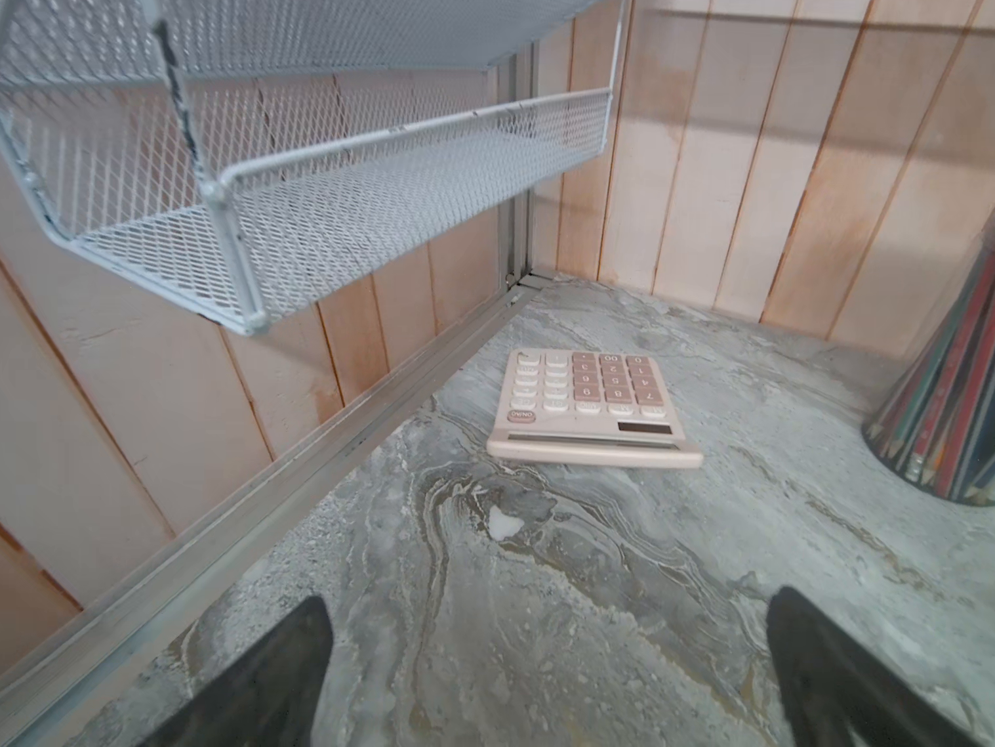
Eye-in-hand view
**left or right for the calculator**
right

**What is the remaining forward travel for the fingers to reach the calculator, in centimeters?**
19.1

